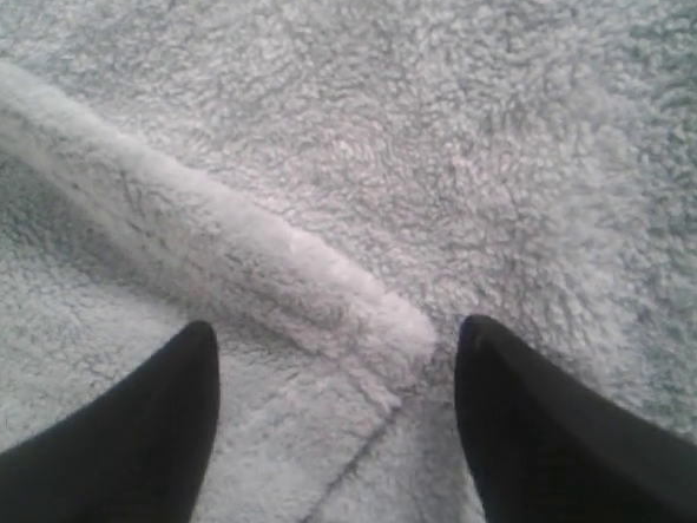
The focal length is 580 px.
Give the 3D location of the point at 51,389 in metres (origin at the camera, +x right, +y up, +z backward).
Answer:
(-0.079, -0.034, -0.157)

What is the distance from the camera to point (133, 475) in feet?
0.247

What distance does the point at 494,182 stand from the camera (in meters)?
0.120

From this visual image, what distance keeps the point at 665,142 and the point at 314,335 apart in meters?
0.082

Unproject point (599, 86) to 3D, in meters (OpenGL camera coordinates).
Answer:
(0.048, 0.034, -0.112)

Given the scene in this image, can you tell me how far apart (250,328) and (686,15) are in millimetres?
110

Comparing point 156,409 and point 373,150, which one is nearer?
point 156,409

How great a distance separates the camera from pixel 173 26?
0.428 feet

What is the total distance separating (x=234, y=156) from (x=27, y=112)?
5.3 centimetres

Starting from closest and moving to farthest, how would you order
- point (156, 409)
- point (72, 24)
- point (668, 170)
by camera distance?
point (156, 409) → point (668, 170) → point (72, 24)

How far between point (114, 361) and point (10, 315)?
0.111ft

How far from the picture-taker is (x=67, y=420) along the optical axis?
0.077 m

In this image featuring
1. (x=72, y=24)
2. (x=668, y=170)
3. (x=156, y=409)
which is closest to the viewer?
(x=156, y=409)

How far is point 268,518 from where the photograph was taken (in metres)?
0.142

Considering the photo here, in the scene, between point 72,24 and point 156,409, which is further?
point 72,24

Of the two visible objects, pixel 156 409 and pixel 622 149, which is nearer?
pixel 156 409

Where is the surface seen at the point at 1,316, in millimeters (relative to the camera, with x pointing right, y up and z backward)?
(-93, -15, -157)

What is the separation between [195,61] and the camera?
131 millimetres

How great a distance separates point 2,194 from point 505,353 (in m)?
0.130

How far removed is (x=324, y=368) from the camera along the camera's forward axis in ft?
0.443

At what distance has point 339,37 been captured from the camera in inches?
4.81

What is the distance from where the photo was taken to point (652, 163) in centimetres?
11.3

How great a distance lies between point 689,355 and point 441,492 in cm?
5.8
